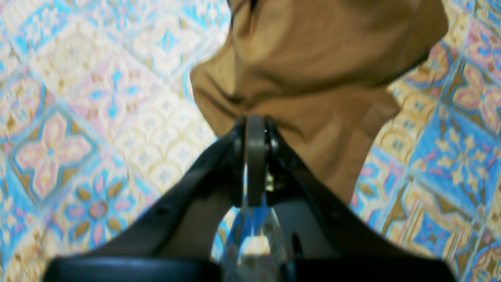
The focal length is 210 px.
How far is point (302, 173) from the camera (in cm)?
8.0
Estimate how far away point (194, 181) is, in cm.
7.4
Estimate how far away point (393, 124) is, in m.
0.23
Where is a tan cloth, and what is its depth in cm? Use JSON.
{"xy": [307, 63], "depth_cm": 20.9}
